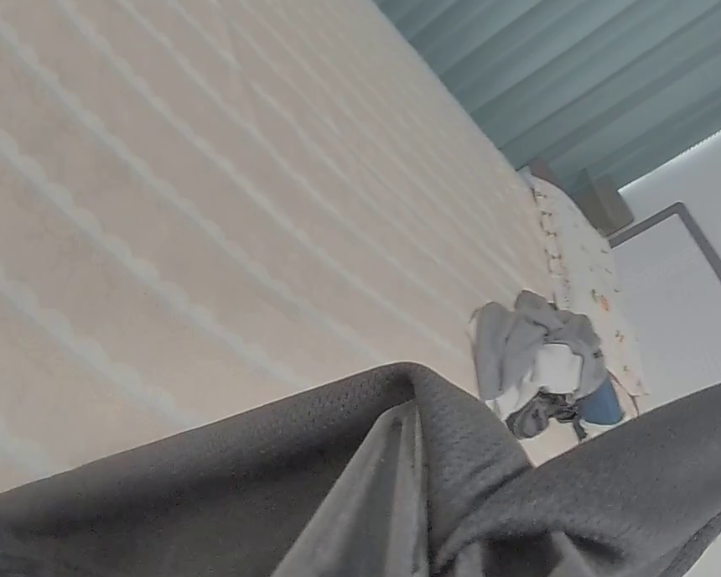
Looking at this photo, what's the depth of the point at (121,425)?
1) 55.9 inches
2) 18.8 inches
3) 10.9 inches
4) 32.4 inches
3
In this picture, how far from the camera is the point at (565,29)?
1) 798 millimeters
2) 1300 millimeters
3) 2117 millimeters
2
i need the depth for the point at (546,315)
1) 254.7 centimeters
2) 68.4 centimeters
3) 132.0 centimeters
2
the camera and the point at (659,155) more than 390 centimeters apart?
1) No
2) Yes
1
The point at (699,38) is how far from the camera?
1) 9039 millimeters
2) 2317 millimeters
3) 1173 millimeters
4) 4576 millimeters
3
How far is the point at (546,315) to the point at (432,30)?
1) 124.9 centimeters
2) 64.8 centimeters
1
